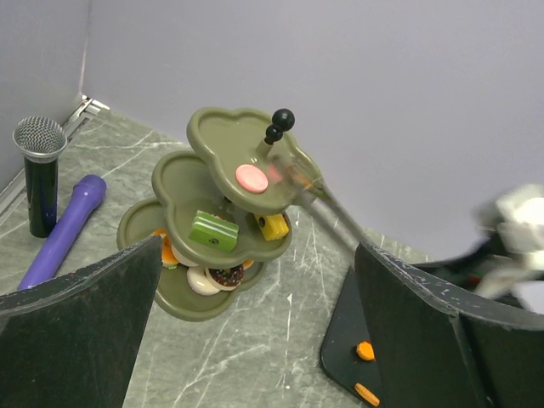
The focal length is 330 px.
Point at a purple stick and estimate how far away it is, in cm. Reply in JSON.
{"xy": [89, 191], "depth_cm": 55.2}
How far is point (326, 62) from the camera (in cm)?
61.4
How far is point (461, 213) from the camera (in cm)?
84.3
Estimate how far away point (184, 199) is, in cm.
50.2
